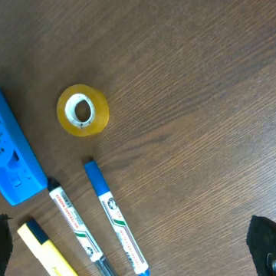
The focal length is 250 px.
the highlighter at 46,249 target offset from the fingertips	10.3 cm left / 17.3 cm down / 14.0 cm forward
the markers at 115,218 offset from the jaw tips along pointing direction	13.6 cm
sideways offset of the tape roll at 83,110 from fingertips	5.7 cm left
